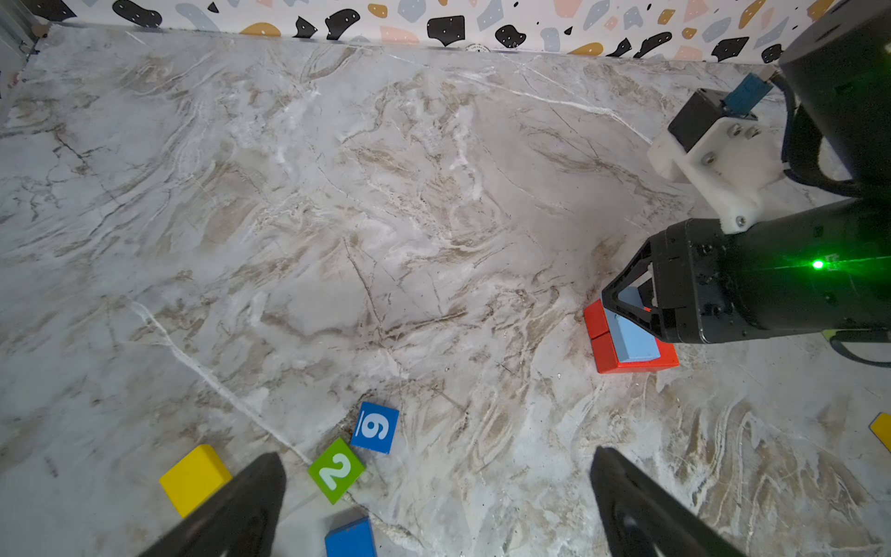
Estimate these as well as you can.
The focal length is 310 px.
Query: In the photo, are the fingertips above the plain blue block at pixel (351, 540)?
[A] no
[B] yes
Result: B
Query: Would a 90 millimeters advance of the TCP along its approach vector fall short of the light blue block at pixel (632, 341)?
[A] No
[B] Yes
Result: B
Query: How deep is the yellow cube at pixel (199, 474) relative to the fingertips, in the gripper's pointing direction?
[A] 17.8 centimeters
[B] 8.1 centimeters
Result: B
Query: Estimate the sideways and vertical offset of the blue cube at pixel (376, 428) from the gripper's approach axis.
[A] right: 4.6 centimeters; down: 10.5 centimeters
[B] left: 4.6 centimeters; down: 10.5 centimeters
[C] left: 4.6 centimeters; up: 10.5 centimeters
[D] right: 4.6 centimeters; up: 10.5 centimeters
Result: B
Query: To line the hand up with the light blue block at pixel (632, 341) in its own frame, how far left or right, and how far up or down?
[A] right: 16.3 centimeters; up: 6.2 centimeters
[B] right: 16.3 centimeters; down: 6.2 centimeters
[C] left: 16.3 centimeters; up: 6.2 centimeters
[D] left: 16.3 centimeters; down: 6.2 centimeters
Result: B
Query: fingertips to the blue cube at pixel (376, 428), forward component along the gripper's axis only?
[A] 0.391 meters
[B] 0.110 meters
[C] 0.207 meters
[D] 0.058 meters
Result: B
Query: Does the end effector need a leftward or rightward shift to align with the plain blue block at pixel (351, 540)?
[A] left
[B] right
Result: A
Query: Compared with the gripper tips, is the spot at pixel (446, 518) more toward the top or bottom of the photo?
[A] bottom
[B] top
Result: A
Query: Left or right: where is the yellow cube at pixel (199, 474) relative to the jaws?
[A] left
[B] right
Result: A
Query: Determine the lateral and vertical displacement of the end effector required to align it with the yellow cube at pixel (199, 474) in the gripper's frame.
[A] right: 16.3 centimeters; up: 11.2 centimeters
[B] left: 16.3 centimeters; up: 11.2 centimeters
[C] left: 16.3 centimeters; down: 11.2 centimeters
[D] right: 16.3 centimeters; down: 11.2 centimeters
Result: C
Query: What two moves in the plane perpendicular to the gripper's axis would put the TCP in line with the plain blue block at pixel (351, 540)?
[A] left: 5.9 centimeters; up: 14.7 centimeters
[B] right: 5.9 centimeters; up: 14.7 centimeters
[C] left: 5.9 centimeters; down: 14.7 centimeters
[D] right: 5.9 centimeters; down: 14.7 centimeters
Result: C
